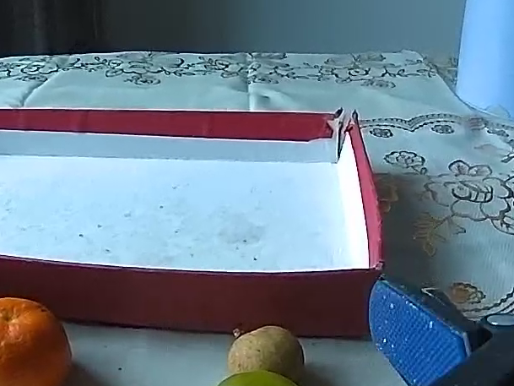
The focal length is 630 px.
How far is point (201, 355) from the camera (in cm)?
24.7
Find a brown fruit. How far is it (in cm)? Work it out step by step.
Location: (268, 347)
Edges: (230, 346), (304, 357)
Apparent size = sqrt((304 - 230)**2 + (357 - 346)**2) = 75 px
Actual size ~ 2.7 cm
Depth = focal length * actual size / apparent size = 630 * 2.7 / 75 = 22.7 cm
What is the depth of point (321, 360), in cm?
23.8
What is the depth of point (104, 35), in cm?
149.6
